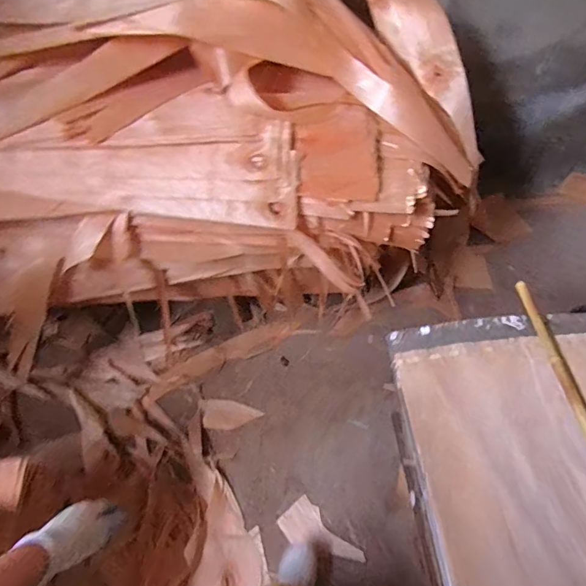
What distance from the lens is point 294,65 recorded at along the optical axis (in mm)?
1127

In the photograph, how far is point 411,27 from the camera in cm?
115.7

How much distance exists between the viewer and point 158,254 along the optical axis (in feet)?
3.83

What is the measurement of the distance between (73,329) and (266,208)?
100.4 cm

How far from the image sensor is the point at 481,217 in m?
1.91

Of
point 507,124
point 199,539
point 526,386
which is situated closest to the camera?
point 526,386

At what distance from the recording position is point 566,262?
5.773 ft

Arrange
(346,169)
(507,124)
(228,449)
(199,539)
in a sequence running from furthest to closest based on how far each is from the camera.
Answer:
(507,124) → (228,449) → (199,539) → (346,169)

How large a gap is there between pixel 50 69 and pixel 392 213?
37.57 inches

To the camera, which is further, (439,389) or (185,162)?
(185,162)

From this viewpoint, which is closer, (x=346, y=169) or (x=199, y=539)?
(x=346, y=169)

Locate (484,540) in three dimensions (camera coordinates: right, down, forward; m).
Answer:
(0.247, 0.319, 0.577)

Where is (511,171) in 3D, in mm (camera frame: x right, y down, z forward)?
(905, -503, 1826)

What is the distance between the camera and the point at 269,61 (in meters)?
1.10

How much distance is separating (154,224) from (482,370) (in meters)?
0.80

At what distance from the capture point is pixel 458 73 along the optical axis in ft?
3.86

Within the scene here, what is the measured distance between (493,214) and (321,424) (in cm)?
118.3

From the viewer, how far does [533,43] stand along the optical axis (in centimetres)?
147.8

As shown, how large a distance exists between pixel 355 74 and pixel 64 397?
4.341ft

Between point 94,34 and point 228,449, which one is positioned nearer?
point 94,34

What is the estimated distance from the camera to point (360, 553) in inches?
48.17

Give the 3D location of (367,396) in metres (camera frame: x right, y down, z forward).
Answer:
(0.249, 0.342, 1.483)

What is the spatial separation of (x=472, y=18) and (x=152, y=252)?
122.4cm
